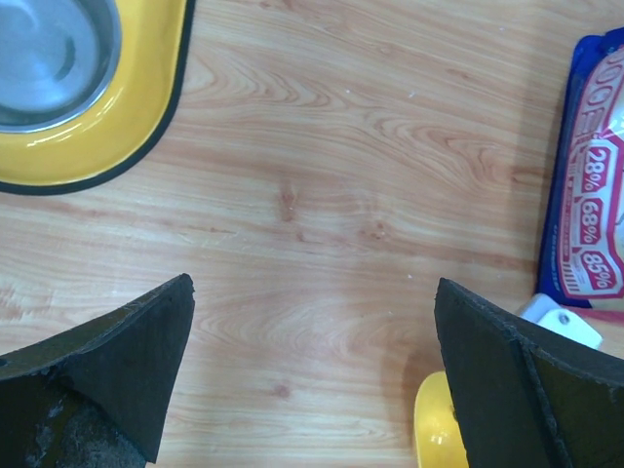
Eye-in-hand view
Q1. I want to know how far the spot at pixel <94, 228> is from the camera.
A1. roughly 0.338 m

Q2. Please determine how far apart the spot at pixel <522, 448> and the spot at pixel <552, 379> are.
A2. roughly 0.020 m

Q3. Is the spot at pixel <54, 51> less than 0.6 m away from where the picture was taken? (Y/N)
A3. Y

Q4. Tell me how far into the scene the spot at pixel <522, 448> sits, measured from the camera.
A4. roughly 0.086 m

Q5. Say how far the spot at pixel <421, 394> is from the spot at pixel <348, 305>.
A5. roughly 0.104 m

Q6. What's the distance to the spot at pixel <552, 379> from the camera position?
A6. roughly 0.076 m

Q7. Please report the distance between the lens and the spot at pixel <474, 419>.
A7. roughly 0.110 m

